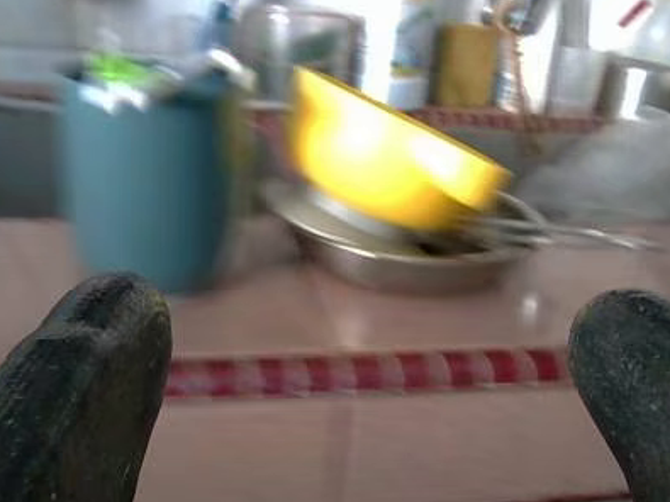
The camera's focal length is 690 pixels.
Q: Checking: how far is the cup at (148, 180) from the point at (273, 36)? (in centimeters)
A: 42 centimeters
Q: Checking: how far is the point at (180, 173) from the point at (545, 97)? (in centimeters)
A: 60 centimeters
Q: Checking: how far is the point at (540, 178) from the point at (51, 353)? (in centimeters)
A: 72 centimeters
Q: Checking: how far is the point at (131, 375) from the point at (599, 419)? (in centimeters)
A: 6 centimeters
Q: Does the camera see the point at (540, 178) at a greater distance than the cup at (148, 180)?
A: Yes
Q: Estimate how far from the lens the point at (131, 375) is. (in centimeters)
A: 8 centimeters
